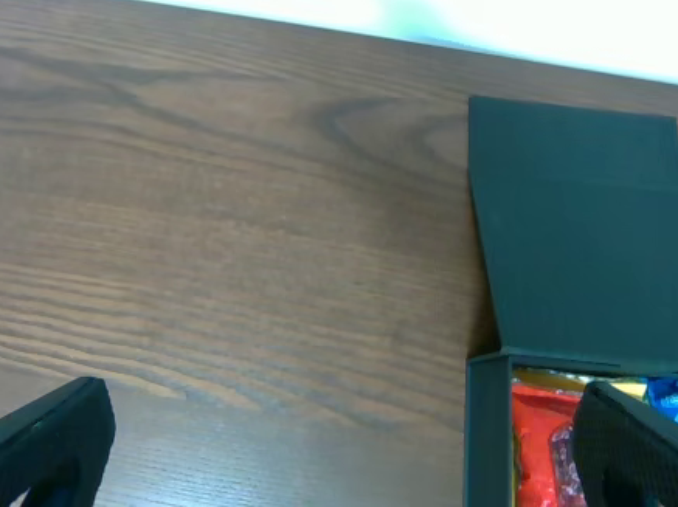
Determine whether the lid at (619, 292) is within 20 cm of the end-effector fingertips.
No.
